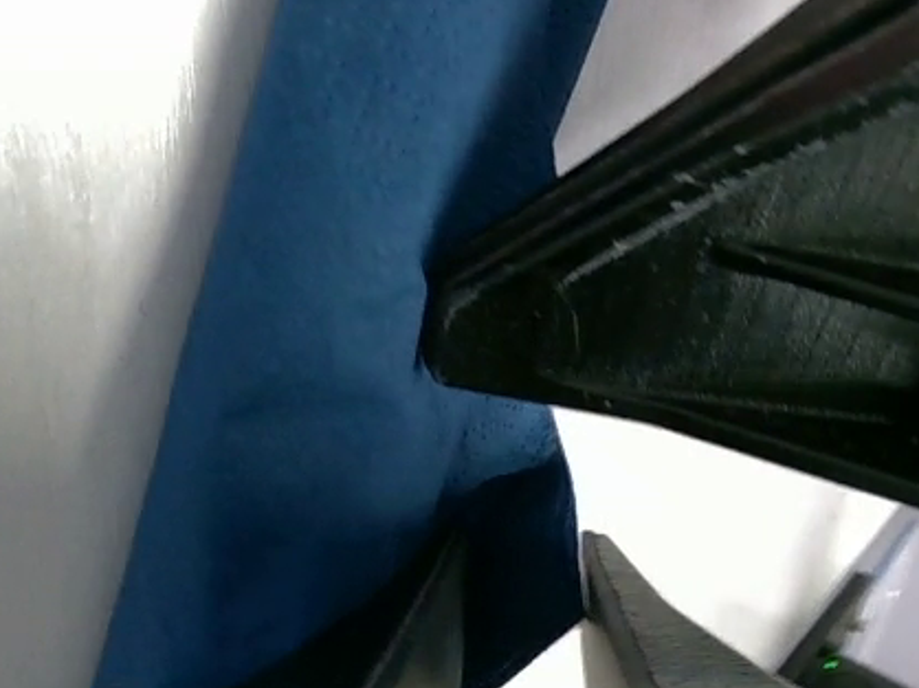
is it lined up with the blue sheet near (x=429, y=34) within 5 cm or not No.
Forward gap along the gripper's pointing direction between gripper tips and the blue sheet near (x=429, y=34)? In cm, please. 1.5
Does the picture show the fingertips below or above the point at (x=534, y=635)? Above.
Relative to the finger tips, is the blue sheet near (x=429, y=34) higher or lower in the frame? Higher.
